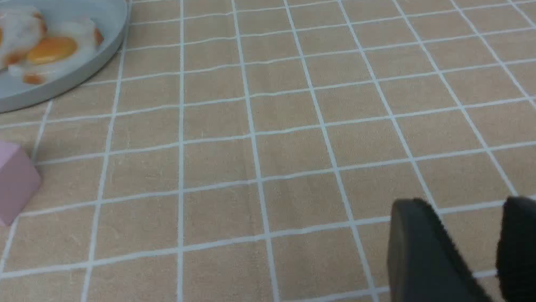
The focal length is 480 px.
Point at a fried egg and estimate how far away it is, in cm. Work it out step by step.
Location: (69, 46)
Edges: (11, 75), (98, 30)
Apparent size = sqrt((98 - 11)^2 + (75 - 30)^2) = 98 px
True size: about 7.8 cm
Depth = focal length * true size / apparent size = 480 * 7.8 / 98 = 38.2 cm
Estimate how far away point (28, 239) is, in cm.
27.4
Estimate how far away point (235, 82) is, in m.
0.369
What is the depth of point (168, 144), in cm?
32.3
